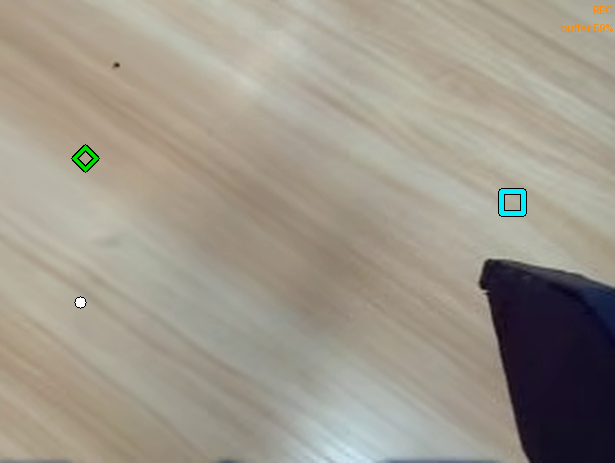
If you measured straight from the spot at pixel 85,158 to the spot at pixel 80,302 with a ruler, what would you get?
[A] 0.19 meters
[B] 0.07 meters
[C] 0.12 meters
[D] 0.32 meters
B
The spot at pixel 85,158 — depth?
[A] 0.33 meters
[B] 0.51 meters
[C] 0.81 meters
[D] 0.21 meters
A
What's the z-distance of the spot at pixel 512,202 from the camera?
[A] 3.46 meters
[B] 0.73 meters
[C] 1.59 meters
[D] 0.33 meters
D
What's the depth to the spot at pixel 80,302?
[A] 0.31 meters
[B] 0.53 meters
A
